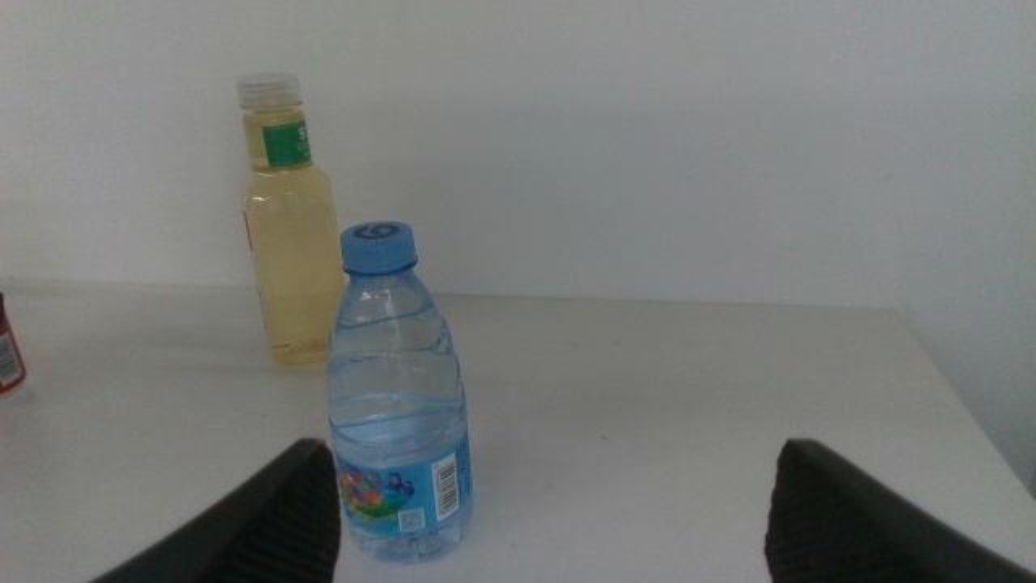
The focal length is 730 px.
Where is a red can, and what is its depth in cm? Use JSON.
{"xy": [12, 365], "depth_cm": 52.2}
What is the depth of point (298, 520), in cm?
10.0
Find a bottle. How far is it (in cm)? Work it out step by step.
Position in the image: (394, 366)
Edges: (331, 397), (462, 387)
Size in pixels = √((462 - 331)² + (397 - 387)²) = 131 px
Actual size ≈ 5.9 cm
Depth = focal length · actual size / size in pixels = 730 · 5.9 / 131 = 32.9 cm
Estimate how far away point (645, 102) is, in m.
0.581
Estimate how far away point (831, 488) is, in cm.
9.7
